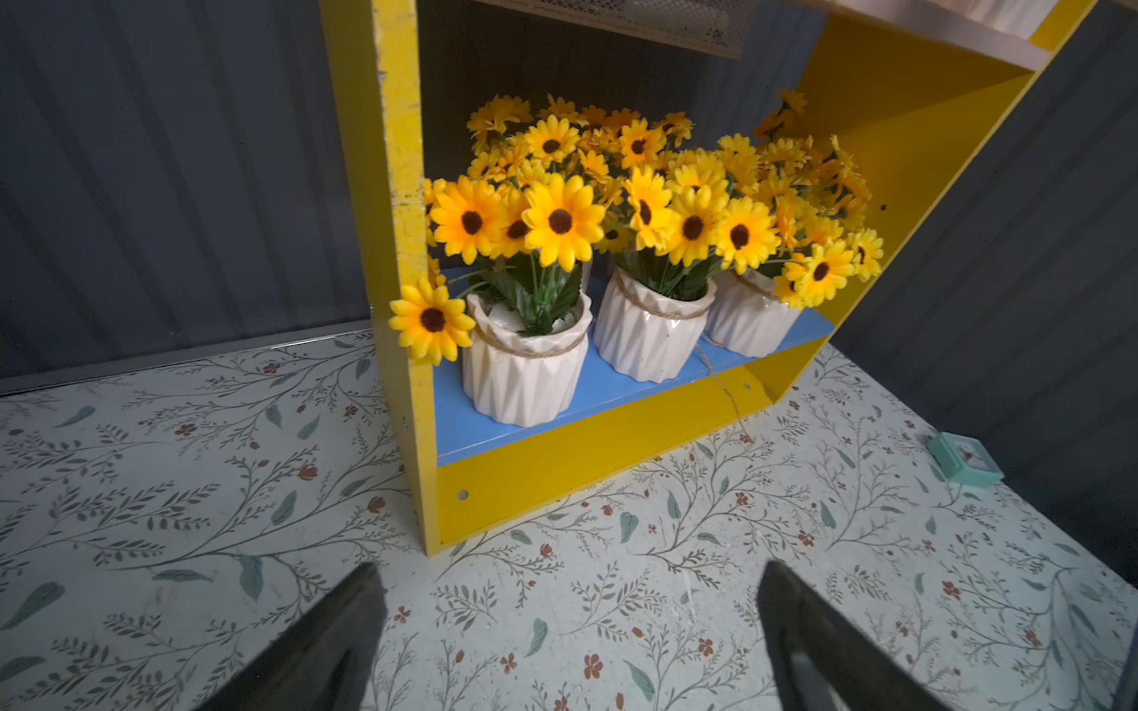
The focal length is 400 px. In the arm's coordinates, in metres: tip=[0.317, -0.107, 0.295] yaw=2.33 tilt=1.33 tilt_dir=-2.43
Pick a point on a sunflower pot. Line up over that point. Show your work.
Sunflower pot: at (649, 327)
Where the gripper would land: below the picture
Offset right in the picture ≈ 0.079 m
Offset up in the picture ≈ 0.214 m
Picture right, in the arm's axes = (cos(yaw), sin(yaw)) = (cos(2.33), sin(2.33)) = (-0.688, 0.725)
Picture up, in the arm's axes = (-sin(yaw), cos(yaw)) = (-0.725, -0.688)
Move = offset right * picture right + offset up * picture up = 0.079 * (-0.688, 0.725) + 0.214 * (-0.725, -0.688) = (-0.210, -0.090) m
New position = tip + move = (0.317, -0.107) + (-0.210, -0.090) = (0.107, -0.197) m
Distance to move = sqrt((-0.210)^2 + (-0.090)^2) = 0.228 m
Already lined up (within 0.02 m)? 0.228 >= 0.02, so no
